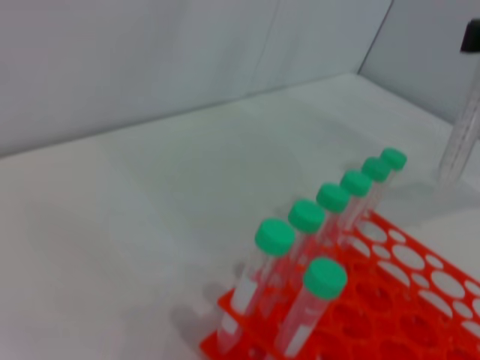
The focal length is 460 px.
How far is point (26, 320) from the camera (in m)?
0.286
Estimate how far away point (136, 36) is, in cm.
45.7
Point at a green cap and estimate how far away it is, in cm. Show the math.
Position in the image: (325, 277)
Endpoints: (308, 270), (344, 288)
Span in pixels = √((344 - 308)² + (288 - 270)²) = 40 px
Actual span ≈ 2.0 cm
Distance = focal length · actual span / span in pixels = 460 · 2.0 / 40 = 23.0 cm
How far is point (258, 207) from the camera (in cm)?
46.0
